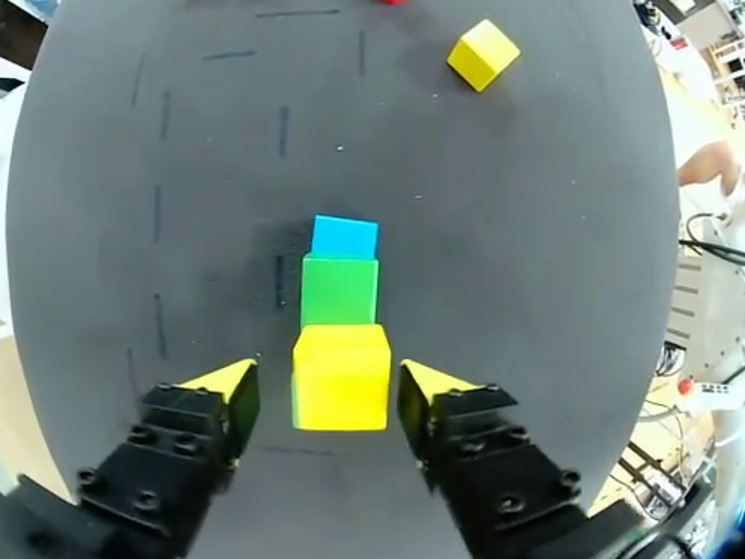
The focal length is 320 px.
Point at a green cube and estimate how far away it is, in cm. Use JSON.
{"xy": [340, 287], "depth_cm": 12.1}
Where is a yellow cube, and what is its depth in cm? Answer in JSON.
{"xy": [484, 50], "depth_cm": 13.9}
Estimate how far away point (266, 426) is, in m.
0.190
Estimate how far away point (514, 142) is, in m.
0.171
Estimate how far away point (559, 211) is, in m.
0.172
